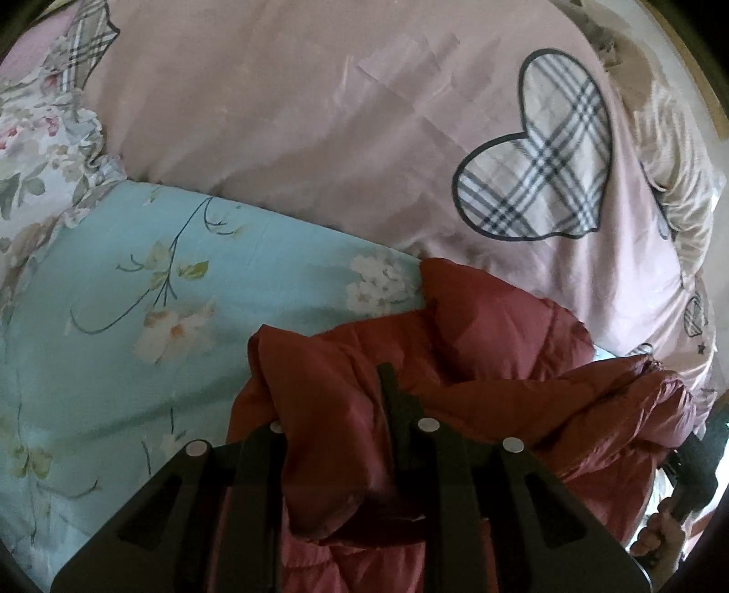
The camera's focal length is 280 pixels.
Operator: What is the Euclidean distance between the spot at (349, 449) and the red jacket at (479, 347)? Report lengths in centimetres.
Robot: Somewhere around 16.0 centimetres.
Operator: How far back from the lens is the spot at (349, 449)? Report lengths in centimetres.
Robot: The depth is 7.5 centimetres.
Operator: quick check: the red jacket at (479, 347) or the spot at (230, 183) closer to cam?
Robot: the red jacket at (479, 347)
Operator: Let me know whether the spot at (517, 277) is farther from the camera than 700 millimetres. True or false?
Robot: False.
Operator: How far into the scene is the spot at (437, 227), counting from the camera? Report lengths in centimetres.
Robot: It's 24.9 centimetres away.
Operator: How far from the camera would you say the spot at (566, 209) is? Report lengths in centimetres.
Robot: Its depth is about 20.8 centimetres.
